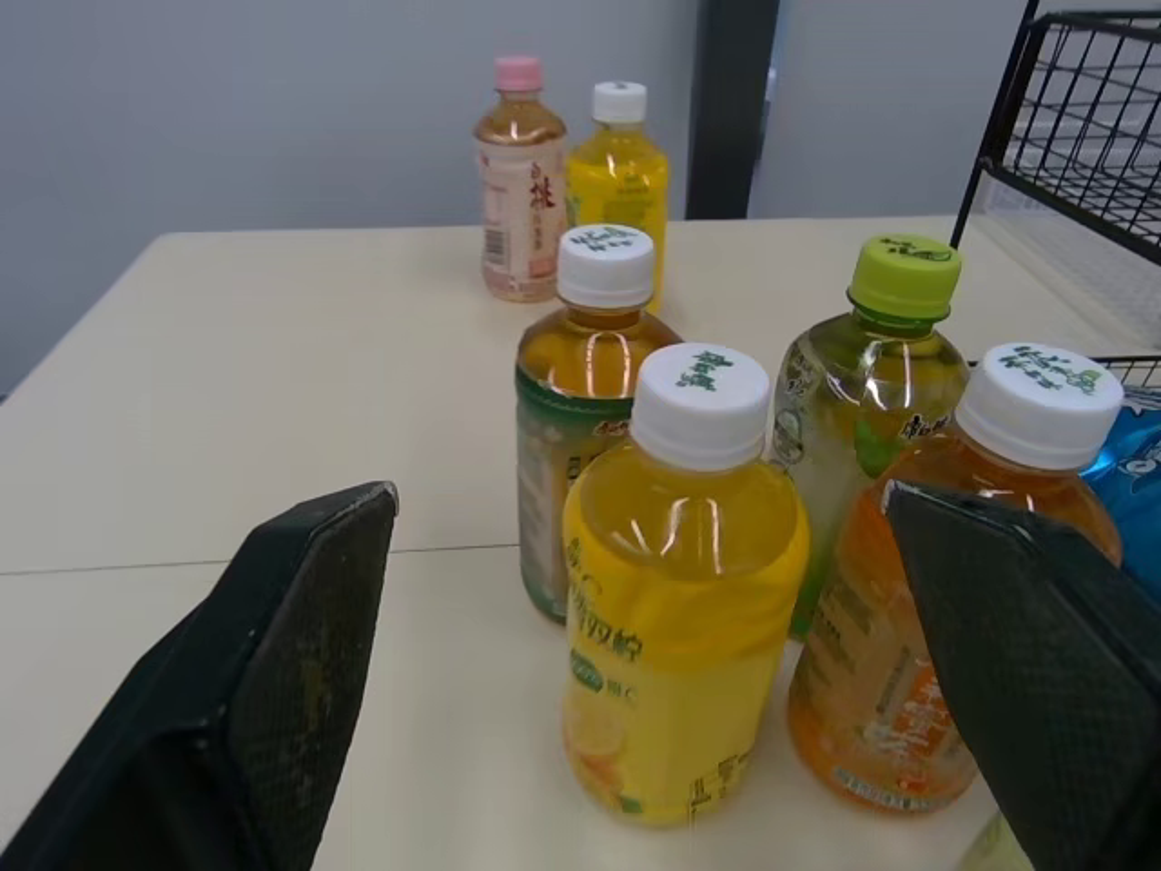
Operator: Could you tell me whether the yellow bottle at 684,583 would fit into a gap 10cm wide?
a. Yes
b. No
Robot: a
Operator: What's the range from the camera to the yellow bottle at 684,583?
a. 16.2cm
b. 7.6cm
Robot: a
